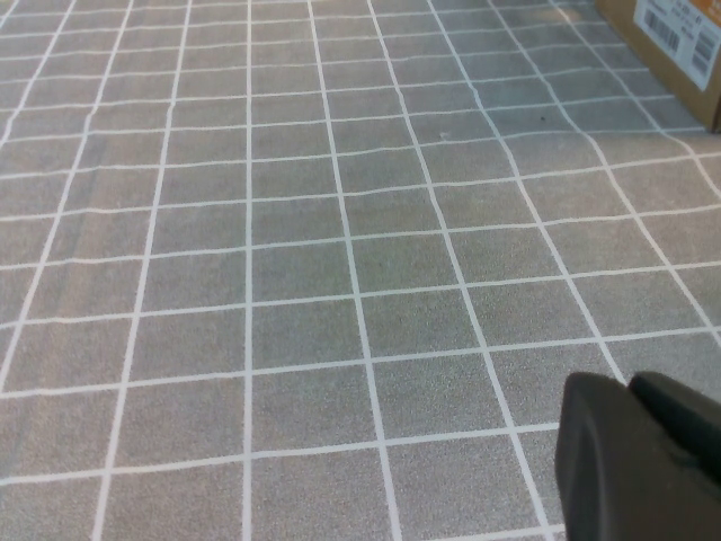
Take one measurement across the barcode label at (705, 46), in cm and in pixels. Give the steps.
Actual size ≈ 2.1 cm
Edge pixels: (698, 70), (709, 34)
Size in pixels = √((709 − 698)² + (70 − 34)²) = 38 px
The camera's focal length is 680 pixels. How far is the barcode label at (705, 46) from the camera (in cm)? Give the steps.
Depth = focal length × actual size ÷ size in pixels = 680 × 2.1 ÷ 38 = 37.6 cm
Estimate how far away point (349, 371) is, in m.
0.27
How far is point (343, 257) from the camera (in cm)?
32.0
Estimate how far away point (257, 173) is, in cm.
37.2
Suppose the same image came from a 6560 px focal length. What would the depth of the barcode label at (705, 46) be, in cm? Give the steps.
Depth = focal length × actual size ÷ size in pixels = 6560 × 2.1 ÷ 38 = 362.5 cm
